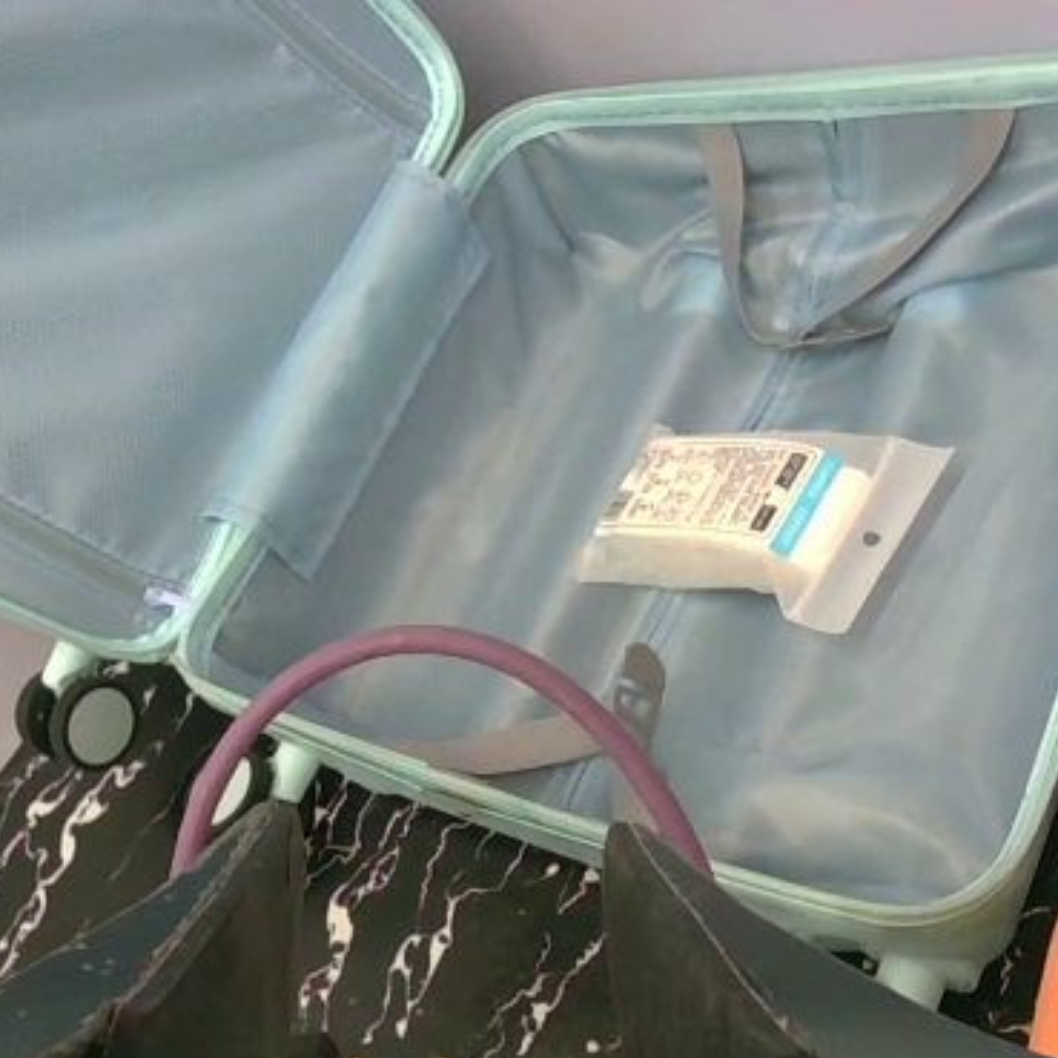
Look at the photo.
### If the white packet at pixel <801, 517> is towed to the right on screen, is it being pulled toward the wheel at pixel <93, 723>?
No.

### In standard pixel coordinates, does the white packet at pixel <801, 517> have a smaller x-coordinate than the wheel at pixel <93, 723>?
No.

